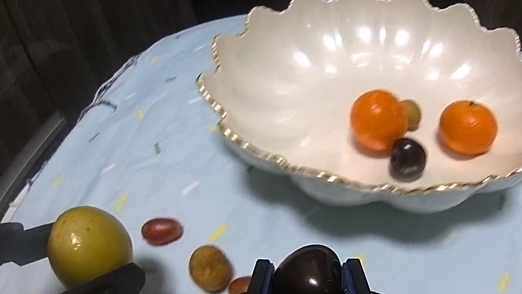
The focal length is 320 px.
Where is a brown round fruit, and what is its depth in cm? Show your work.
Location: (209, 268)
Opposite edges: (193, 251), (228, 287)
Apparent size = √((228 - 193)² + (287 - 251)²) = 50 px
Actual size ≈ 3.0 cm
Distance = focal length × actual size / apparent size = 320 × 3.0 / 50 = 19.2 cm
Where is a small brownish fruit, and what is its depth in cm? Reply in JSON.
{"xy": [412, 112], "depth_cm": 23.9}
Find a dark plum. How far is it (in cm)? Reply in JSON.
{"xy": [307, 282], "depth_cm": 10.8}
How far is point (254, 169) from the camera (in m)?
0.246
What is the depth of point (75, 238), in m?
0.118
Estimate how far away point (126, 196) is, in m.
0.237
